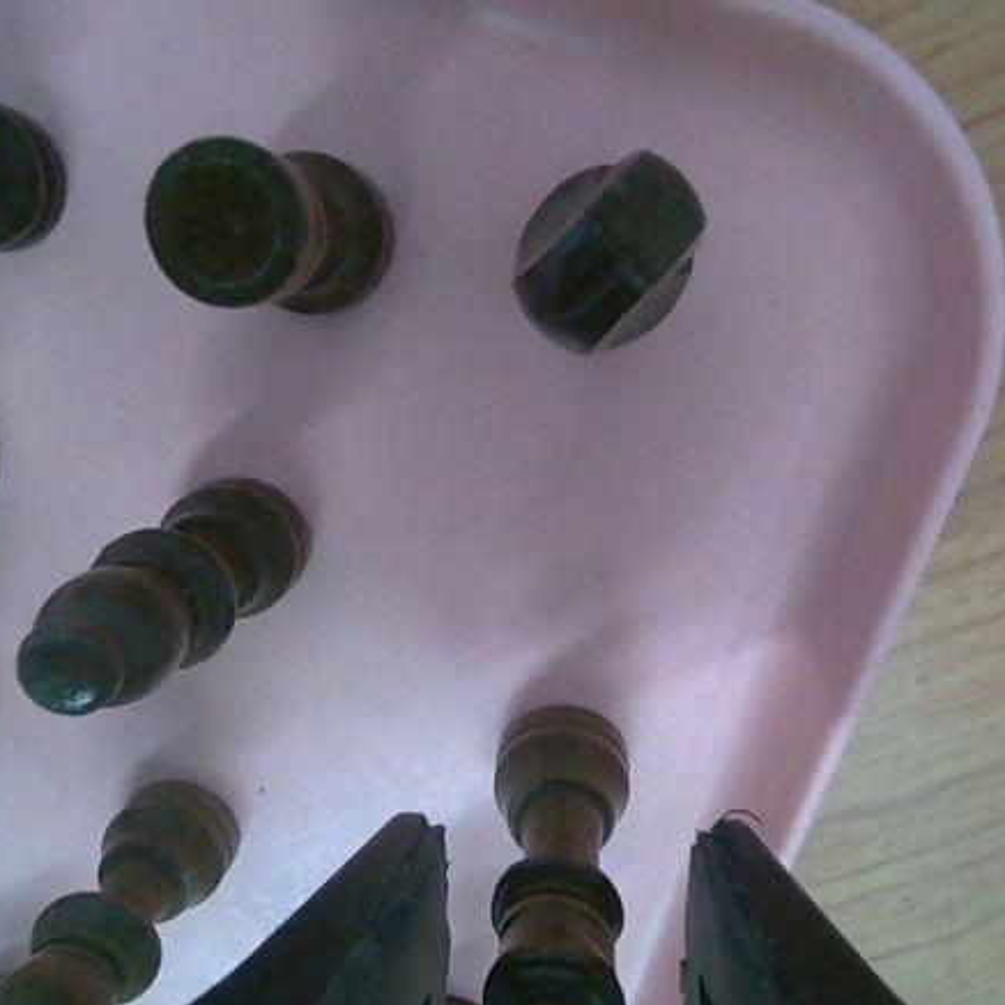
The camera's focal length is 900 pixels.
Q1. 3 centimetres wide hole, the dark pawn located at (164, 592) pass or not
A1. Yes.

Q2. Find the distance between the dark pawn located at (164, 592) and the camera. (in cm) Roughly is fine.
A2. 8

